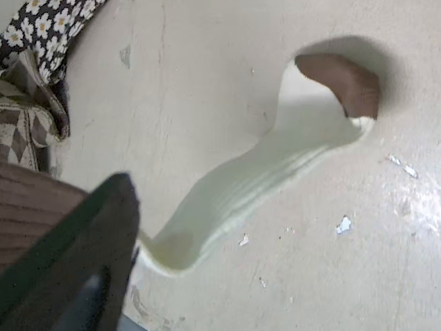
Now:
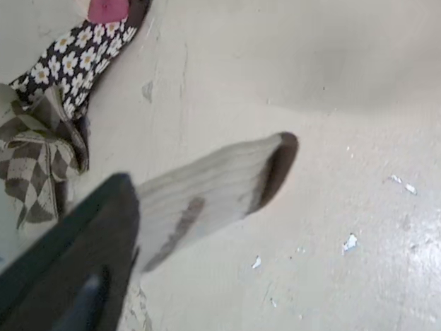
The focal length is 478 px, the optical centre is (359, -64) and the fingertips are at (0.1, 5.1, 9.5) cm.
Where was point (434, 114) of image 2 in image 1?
[437, 90]
